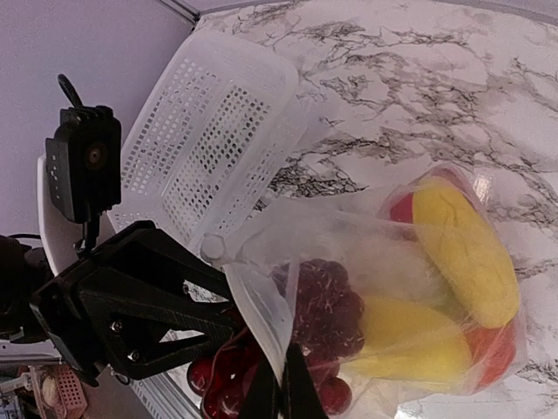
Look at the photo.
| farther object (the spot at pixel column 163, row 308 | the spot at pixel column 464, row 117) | The spot at pixel column 464, row 117 |
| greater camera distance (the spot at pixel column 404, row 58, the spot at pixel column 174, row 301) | The spot at pixel column 404, row 58 |
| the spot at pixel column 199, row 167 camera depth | 49.1 cm |
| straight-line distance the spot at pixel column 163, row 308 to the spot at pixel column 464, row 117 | 32.5 cm |
